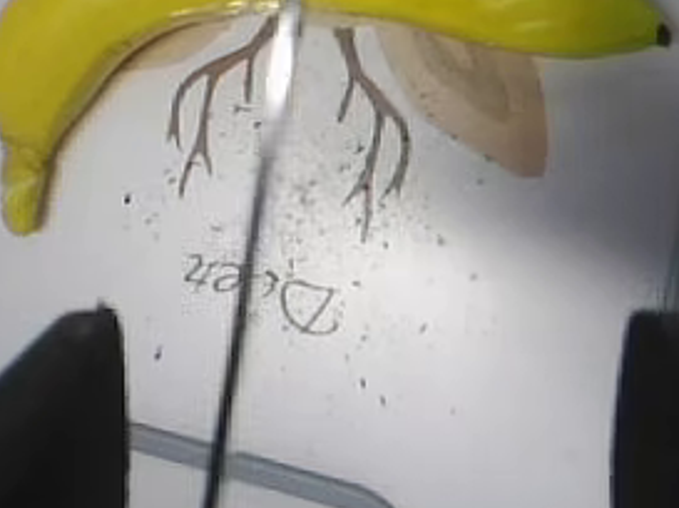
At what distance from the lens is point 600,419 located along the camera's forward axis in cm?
32.7

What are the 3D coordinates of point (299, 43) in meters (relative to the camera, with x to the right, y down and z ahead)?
(-0.011, -0.057, 0.330)

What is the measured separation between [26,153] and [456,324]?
125 millimetres

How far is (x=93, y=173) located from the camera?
0.344 meters

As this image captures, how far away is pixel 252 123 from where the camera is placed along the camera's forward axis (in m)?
0.334

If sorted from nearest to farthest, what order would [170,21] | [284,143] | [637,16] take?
1. [637,16]
2. [170,21]
3. [284,143]

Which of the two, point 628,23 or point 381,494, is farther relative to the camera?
point 381,494

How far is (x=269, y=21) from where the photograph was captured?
331 millimetres

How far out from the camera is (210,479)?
89 mm

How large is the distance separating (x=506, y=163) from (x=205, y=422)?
0.775 feet

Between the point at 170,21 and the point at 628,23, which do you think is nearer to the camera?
the point at 628,23

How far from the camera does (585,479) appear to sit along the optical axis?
3.52 inches

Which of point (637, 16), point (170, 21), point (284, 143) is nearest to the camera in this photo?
point (637, 16)

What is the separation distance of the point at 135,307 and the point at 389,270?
0.072 m

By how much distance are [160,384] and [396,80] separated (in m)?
0.106

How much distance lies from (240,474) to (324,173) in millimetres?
235

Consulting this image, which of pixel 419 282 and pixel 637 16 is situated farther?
pixel 419 282

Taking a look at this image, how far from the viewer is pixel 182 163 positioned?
339mm

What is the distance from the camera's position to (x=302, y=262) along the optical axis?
1.104ft

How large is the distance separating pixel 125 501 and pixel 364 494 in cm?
25.8

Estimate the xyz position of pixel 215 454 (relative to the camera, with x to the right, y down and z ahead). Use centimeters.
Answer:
(-0.9, 1.4, 9.3)

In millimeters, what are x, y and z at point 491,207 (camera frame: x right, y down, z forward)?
(40, -12, 326)

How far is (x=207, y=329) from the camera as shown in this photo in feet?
1.126
